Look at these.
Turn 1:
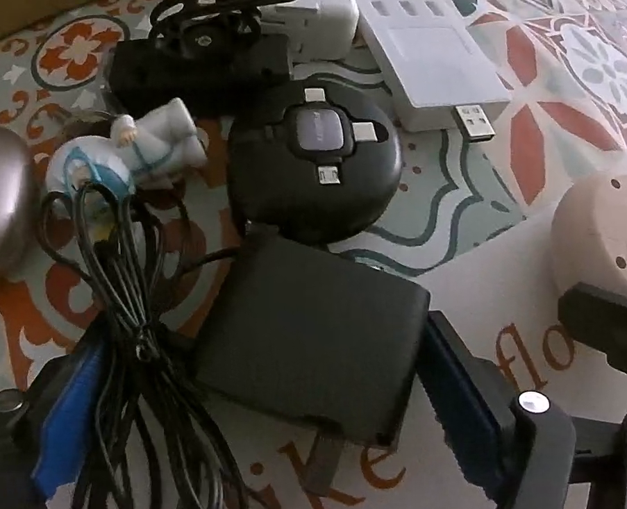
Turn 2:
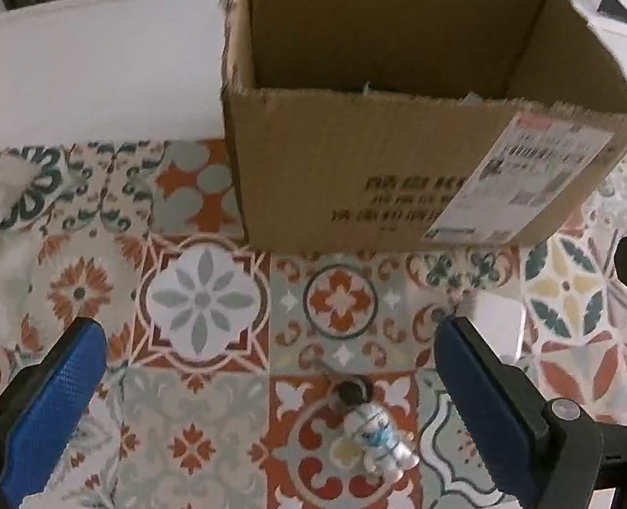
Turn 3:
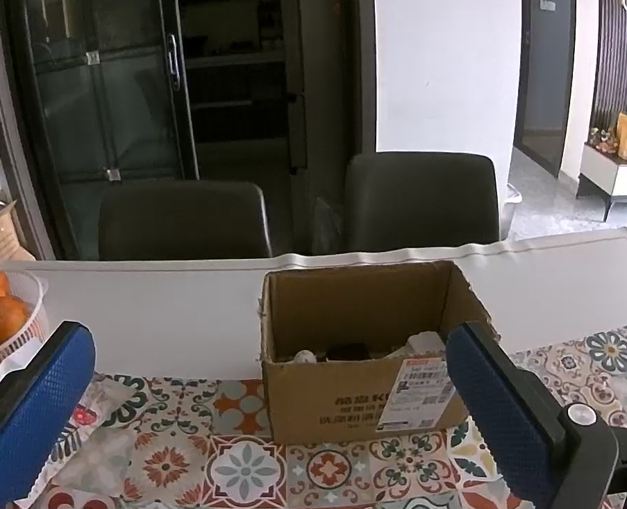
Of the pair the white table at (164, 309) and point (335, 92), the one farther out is point (335, 92).
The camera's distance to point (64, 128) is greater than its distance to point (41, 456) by 1472 millimetres.
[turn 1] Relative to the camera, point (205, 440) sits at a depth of 99 millimetres.
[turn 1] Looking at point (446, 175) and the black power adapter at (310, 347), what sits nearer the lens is the black power adapter at (310, 347).
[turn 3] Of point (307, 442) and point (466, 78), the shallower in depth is point (307, 442).
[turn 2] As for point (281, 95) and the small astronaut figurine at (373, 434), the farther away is the small astronaut figurine at (373, 434).
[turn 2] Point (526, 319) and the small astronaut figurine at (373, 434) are 148 millimetres apart.
